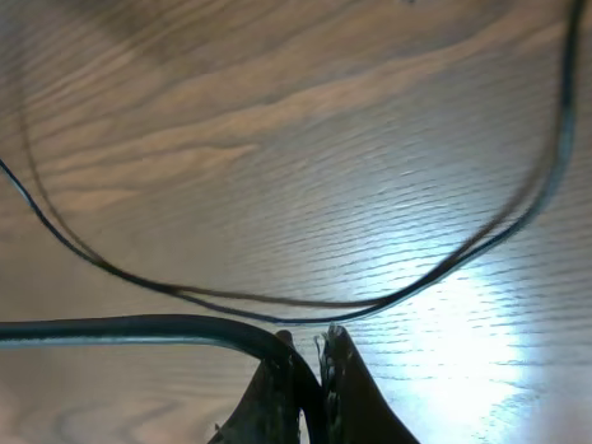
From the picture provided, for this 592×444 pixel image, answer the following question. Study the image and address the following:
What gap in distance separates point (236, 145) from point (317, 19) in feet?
0.278

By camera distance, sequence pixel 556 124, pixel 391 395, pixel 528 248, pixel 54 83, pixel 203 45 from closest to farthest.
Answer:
1. pixel 556 124
2. pixel 528 248
3. pixel 203 45
4. pixel 391 395
5. pixel 54 83

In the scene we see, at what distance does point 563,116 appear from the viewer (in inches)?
7.07

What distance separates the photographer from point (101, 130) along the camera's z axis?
287 mm

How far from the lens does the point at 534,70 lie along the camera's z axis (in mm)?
178

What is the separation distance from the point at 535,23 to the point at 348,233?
5.29 inches

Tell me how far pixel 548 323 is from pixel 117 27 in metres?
0.300

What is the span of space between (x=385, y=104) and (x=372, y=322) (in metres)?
0.130

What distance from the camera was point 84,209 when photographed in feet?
1.054

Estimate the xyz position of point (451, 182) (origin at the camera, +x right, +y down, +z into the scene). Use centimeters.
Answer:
(7.9, -2.0, 20.8)

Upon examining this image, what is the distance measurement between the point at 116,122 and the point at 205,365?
0.195 meters

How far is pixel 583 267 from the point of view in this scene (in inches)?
7.78

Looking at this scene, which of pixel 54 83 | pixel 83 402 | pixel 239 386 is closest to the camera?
pixel 54 83

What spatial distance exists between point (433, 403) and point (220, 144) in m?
0.210

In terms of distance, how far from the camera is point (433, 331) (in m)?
0.241

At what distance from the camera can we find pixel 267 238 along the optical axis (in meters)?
0.263

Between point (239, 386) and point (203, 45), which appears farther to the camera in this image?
point (239, 386)

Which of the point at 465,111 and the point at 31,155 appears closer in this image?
the point at 465,111

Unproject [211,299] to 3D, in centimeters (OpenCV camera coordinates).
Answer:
(-6.1, 5.6, 30.1)

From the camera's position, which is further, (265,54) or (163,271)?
(163,271)

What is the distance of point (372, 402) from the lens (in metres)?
0.063

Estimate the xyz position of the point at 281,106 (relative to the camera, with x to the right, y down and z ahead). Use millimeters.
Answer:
(-8, -64, 230)

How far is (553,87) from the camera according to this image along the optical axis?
6.99 inches
